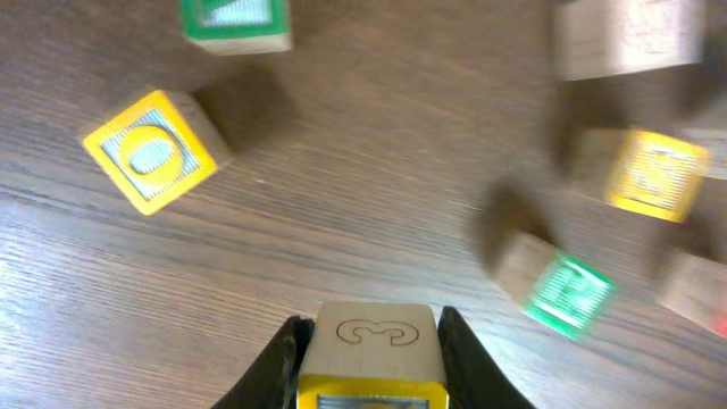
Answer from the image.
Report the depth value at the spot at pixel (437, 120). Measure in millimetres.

155 mm

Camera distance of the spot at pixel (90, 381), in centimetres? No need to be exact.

16 cm

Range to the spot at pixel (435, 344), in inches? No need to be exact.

3 in

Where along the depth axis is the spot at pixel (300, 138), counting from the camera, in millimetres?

150 mm

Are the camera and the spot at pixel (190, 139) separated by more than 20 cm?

No

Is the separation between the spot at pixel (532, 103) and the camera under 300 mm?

Yes

